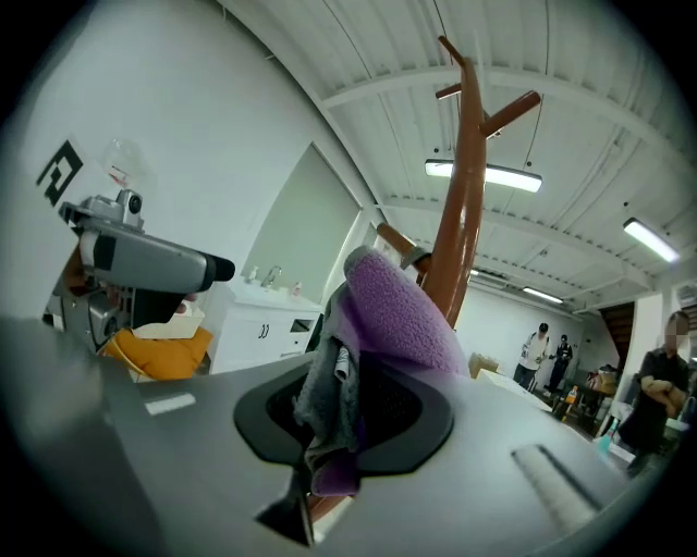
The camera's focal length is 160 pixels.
Between pixel (490,326) and pixel (344,220), the greater distance from the camera belongs to pixel (490,326).
The distance from pixel (344,220) to pixel (244,269) is 5.1 ft.
Of pixel (488,236) and pixel (477,305), the one sitting further away is pixel (477,305).
Relative to the camera, pixel (244,269) sits at a depth of 4.4 ft.
